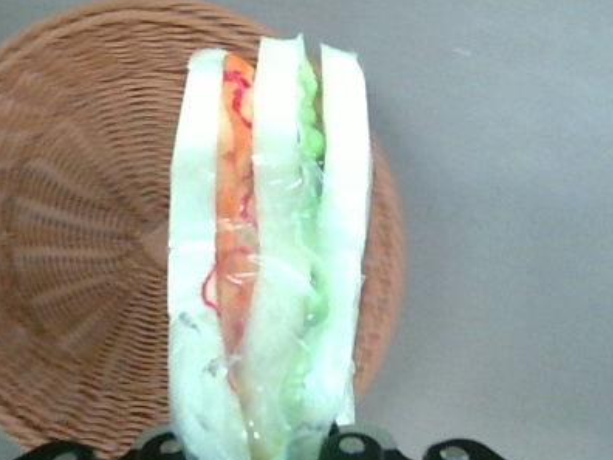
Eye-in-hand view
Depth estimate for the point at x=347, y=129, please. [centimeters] I'd say 16.8 cm.
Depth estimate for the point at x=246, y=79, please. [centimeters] I'd say 17.2 cm.
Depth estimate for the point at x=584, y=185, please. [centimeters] I'd say 37.7 cm.
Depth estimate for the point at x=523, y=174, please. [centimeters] I'd say 37.9 cm.
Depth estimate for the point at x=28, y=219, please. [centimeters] I'd say 39.7 cm.
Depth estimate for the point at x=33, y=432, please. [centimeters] I'd say 37.6 cm.
